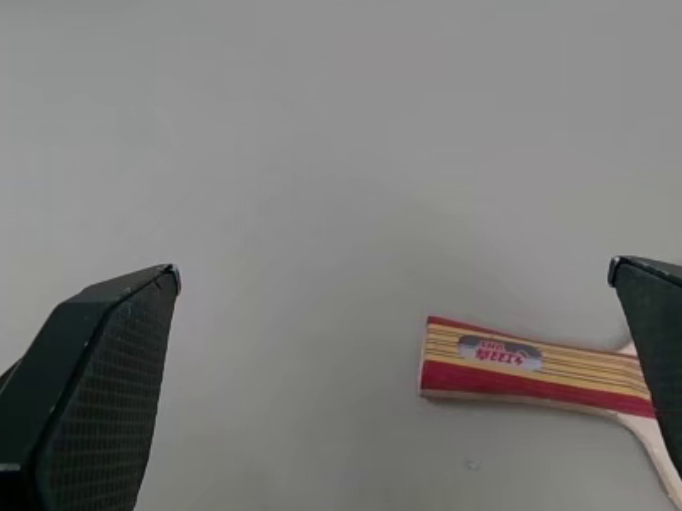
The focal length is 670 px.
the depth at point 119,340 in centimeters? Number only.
7.8
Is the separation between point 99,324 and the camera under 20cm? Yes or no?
yes
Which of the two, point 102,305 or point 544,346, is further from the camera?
point 544,346
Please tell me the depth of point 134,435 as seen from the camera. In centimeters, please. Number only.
8.3
